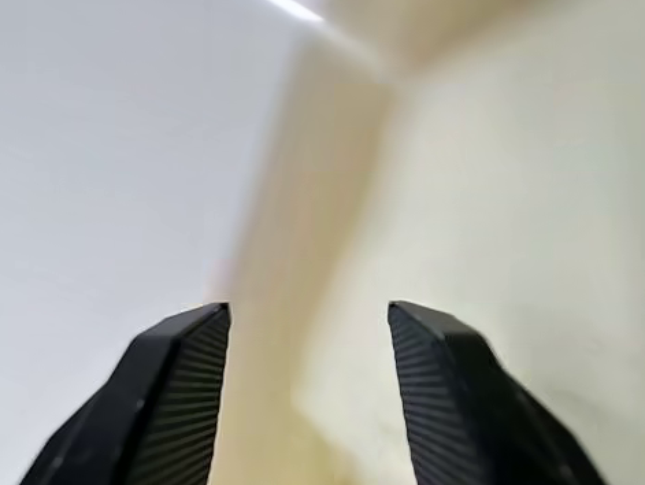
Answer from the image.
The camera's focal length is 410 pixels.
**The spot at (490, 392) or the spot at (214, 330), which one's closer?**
the spot at (490, 392)

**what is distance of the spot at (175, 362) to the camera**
0.065 m

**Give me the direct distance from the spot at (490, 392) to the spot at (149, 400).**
0.050 m

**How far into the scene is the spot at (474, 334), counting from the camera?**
0.077 m

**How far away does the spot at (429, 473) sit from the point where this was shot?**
0.073 m

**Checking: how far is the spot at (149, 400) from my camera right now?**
0.058 m

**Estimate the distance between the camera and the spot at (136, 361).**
0.064 m

